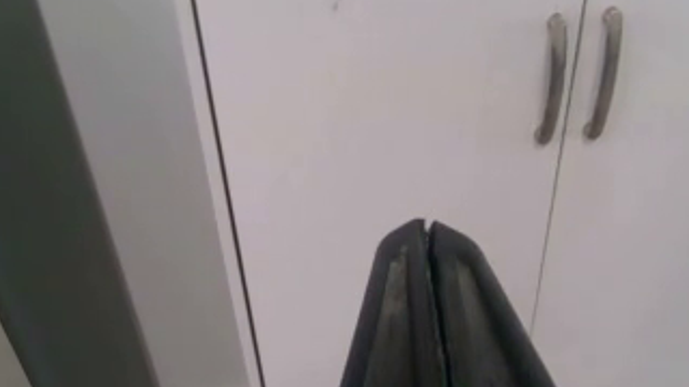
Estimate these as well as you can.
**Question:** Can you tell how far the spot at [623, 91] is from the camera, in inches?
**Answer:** ~18.9 in

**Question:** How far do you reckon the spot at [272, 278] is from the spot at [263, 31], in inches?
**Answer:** ~7.6 in

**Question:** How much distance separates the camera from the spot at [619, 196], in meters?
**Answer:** ~0.526 m

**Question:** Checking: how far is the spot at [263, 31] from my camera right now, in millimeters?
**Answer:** ~436 mm

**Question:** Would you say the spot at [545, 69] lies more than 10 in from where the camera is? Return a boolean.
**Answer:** True

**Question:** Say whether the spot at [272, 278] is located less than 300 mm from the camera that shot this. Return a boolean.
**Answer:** False

